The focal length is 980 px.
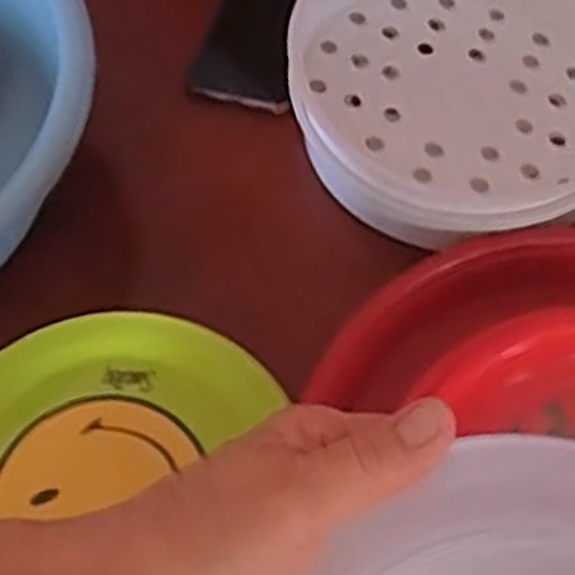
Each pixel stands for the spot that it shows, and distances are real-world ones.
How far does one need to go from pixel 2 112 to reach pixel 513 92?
1.093 feet

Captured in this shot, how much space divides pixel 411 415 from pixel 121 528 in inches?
3.53

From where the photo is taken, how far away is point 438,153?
0.606 m

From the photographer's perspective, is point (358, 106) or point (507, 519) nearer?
point (507, 519)

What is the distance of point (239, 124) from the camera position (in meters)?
0.656

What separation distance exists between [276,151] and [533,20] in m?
0.205

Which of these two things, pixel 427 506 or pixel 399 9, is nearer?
pixel 427 506

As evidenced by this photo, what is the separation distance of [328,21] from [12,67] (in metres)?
0.211

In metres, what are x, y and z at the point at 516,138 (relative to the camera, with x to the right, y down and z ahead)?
(0.145, -0.095, 0.623)

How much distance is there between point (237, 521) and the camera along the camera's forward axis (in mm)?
277

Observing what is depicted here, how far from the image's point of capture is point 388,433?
29.2 cm

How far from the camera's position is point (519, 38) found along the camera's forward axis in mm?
676

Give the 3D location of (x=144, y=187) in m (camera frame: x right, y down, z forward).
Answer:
(-0.099, -0.069, 0.672)

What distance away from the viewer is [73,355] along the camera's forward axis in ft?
1.795

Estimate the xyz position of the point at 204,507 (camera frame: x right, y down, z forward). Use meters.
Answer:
(-0.023, 0.062, 0.282)

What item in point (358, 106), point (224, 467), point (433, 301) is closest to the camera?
point (224, 467)

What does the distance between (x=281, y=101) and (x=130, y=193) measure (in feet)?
0.406

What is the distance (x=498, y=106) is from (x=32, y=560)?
0.451 meters

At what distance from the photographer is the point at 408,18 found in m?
0.674

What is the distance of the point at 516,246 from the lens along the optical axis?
0.567 metres

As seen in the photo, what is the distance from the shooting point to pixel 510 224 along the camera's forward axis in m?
0.576

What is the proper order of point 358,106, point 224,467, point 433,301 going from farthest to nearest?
point 358,106 > point 433,301 > point 224,467
